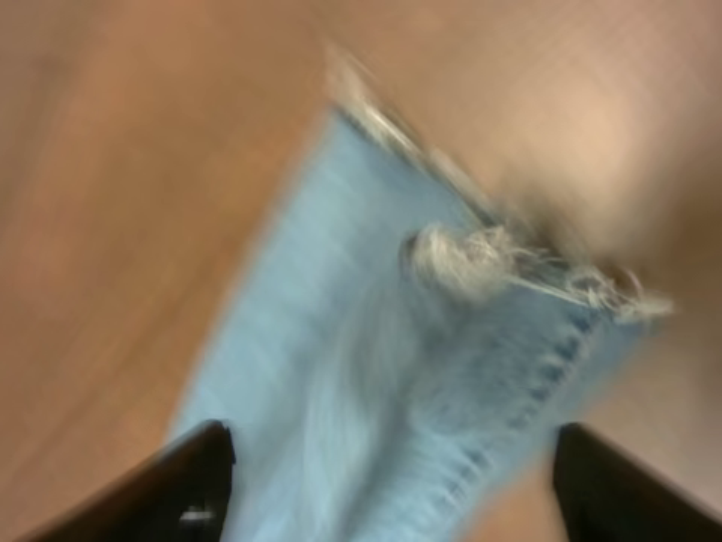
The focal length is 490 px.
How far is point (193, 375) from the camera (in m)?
0.298
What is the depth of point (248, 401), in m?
0.280
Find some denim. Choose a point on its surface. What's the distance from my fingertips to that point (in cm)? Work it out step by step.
Where the fingertips would meet: pixel (391, 448), depth ≈ 9.5 cm
Denim: pixel (394, 383), depth ≈ 23.2 cm
Ahead = object depth - fingertip depth = 23.2 - 9.5 = 13.7 cm
Right of the fingertips ≈ 0.1 cm
Down from the fingertips ≈ 1.9 cm
Total distance = √(ahead² + right² + down²) = √(13.7² + 0.1² + 1.9²) = 13.8 cm
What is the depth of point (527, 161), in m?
0.186
